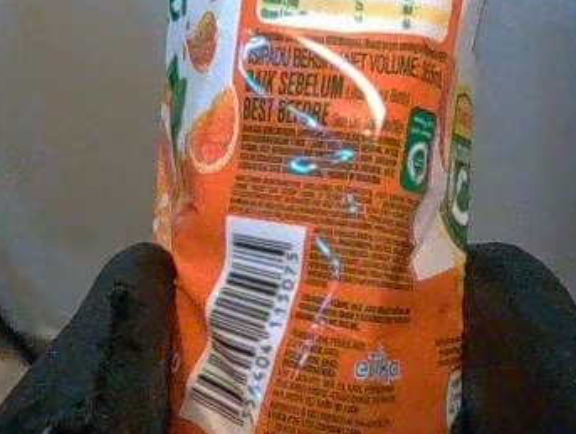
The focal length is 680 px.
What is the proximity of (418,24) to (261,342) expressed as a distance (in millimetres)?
42

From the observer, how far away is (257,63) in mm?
83

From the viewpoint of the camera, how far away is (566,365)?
0.231ft

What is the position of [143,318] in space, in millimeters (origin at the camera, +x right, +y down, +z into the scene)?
(-17, 12, 81)

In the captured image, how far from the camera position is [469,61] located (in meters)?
0.088

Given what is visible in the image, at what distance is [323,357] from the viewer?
8.1 centimetres

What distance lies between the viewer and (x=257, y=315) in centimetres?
8.2

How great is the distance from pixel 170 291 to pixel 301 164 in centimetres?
2.5

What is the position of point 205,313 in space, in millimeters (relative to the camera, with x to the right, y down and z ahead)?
(-10, 12, 85)

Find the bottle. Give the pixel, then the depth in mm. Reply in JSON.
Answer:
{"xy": [318, 160], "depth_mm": 81}

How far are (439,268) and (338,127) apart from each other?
0.070ft

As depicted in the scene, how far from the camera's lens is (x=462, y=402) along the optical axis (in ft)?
0.288

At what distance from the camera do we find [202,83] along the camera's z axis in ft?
0.287

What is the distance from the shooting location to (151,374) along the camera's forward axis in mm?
76

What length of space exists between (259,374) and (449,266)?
0.027 m
